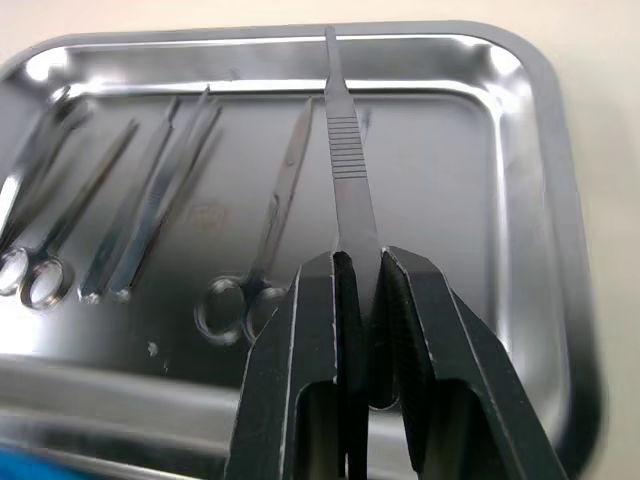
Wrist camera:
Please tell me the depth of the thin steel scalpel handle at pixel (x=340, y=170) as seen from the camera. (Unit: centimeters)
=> 11
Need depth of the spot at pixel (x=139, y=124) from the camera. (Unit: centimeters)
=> 24
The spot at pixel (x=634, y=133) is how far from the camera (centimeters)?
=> 17
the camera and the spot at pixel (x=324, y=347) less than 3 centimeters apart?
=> no
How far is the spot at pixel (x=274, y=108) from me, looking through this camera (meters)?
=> 0.22
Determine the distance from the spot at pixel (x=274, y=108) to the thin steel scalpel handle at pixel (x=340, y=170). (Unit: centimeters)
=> 13
